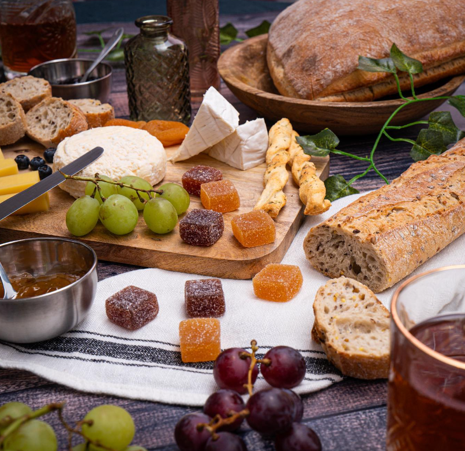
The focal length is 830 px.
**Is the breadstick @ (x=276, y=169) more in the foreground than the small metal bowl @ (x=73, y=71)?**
yes

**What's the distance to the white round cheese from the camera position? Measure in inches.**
roughly 24.2 inches

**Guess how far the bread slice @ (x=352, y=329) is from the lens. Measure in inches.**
roughly 18.7 inches

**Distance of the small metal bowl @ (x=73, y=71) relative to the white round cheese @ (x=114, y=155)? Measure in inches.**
roughly 7.8 inches

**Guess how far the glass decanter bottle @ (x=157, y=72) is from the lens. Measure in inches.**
roughly 28.0 inches

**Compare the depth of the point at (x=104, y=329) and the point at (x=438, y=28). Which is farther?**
the point at (x=438, y=28)

